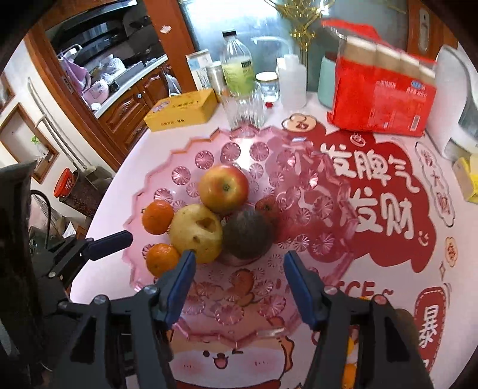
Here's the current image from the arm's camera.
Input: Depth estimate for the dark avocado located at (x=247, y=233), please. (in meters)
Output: 0.191 m.
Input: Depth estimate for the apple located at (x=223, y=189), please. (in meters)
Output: 0.220 m.
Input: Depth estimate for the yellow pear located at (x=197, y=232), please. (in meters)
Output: 0.189 m.
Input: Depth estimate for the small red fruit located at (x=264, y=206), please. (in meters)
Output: 0.228 m.
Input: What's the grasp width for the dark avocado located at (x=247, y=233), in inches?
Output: 2.3 in.
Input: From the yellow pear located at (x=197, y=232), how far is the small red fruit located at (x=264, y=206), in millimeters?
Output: 89 mm.
